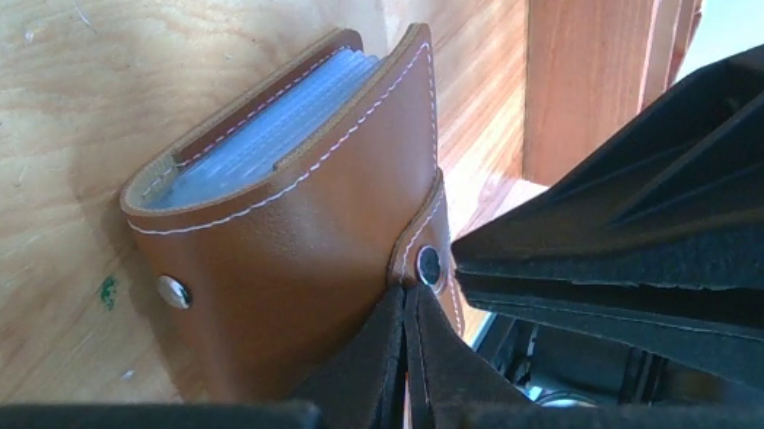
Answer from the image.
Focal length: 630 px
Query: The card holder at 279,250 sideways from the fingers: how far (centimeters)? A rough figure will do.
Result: 2 to the left
